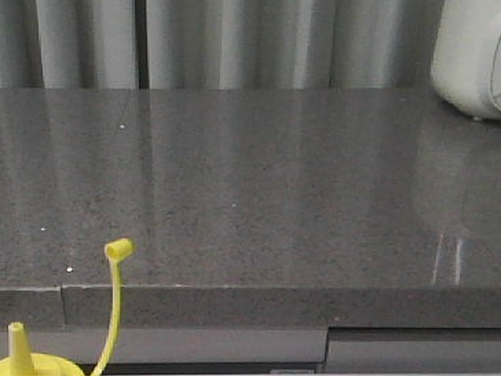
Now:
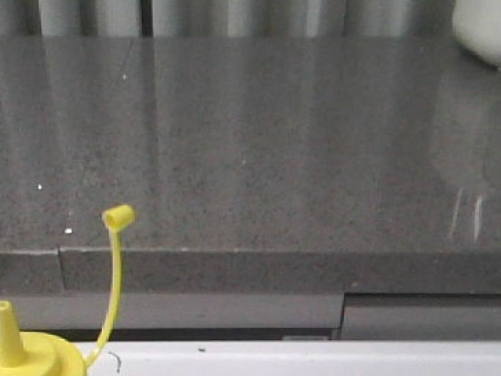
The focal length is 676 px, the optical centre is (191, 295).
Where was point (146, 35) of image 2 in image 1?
[143, 87]
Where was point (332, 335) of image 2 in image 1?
[317, 368]
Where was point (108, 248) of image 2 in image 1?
[107, 283]
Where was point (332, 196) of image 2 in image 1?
[316, 237]
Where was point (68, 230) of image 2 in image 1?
[69, 269]
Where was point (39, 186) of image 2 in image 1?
[42, 228]
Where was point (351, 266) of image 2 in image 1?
[334, 301]
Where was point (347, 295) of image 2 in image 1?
[330, 329]
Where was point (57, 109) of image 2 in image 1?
[58, 157]
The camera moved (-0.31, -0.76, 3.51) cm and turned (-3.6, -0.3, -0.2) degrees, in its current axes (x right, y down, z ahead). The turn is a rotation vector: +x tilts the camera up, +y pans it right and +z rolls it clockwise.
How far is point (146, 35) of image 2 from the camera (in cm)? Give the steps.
Same point in image 1: (143, 87)
Lens distortion: small
With the camera's turn undone = (143, 87) rotated by (3.6, 0.3, 0.2) degrees = (146, 39)
Disparity in y = 39 - 35 = 4 px, too small to triangulate
Depth by eye ≈ 105.4 cm
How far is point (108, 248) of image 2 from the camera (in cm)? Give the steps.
Same point in image 1: (107, 283)
Lens distortion: small
With the camera's turn undone = (107, 283) rotated by (3.6, 0.3, 0.2) degrees = (110, 240)
Disparity in y = 240 - 248 = -8 px, too small to triangulate
Depth by eye ≈ 51.8 cm
